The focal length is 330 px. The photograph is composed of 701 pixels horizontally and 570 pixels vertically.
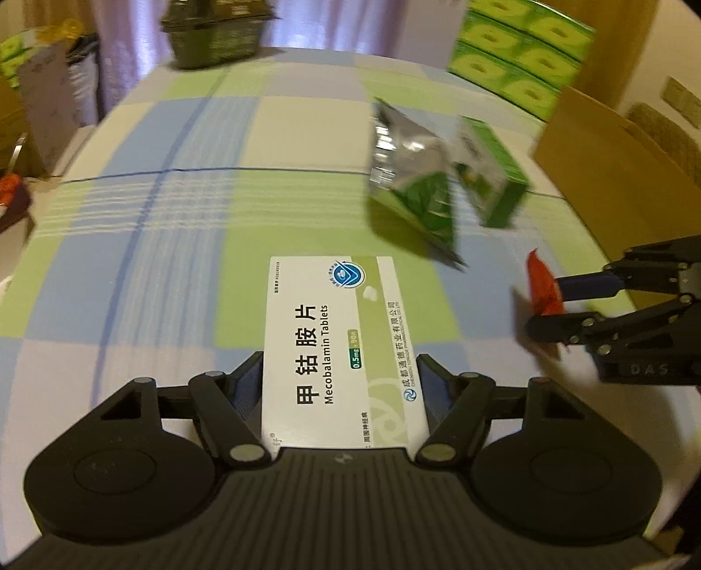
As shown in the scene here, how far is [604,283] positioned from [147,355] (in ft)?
0.956

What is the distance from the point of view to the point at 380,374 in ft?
0.444

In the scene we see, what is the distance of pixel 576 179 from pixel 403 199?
0.919 ft

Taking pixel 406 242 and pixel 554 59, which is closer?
pixel 406 242

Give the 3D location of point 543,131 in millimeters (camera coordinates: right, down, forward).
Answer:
(278, -206, 358)

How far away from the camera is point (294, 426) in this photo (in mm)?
119

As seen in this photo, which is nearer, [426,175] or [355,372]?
[355,372]

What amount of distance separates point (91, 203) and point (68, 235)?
3.9cm

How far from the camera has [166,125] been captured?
0.983 feet

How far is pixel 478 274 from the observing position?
234 mm

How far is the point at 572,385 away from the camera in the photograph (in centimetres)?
18.3

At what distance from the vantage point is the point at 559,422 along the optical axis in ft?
0.199

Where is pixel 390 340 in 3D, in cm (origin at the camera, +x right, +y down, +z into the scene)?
(2.1, 2.7, 14.6)

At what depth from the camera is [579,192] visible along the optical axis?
316 millimetres

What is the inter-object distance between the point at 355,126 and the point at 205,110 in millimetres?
180

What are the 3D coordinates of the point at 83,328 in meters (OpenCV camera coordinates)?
(-0.162, 0.030, 0.155)

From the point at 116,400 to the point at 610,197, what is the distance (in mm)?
433

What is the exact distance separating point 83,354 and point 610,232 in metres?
0.485

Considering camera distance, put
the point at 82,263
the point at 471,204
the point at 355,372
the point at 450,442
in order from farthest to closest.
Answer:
the point at 471,204 → the point at 82,263 → the point at 355,372 → the point at 450,442

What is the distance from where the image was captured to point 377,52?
1246mm

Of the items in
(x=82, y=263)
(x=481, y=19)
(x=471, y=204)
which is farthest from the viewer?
(x=481, y=19)

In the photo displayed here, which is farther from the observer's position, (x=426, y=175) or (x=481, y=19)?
(x=481, y=19)

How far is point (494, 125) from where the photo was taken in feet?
1.440
